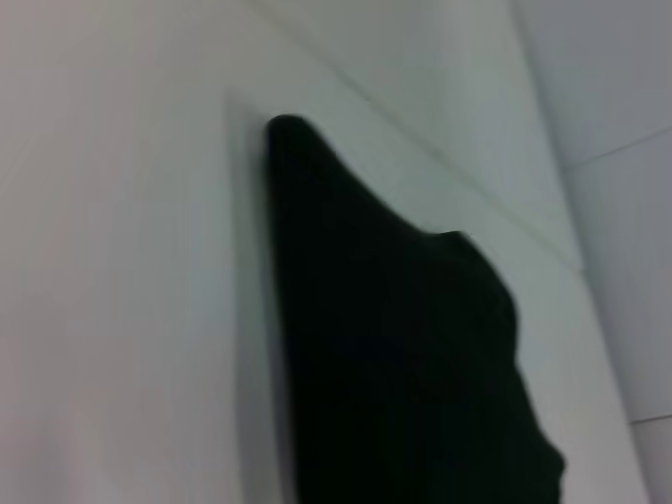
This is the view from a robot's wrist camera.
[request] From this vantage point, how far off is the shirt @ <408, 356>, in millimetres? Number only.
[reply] 346
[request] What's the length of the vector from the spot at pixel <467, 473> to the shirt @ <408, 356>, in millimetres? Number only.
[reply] 78
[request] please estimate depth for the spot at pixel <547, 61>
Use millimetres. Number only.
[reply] 956
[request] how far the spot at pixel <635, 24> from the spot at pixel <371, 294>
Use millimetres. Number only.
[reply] 766
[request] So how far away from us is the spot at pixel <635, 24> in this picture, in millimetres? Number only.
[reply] 891
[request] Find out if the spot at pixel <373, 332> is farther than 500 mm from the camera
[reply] No.
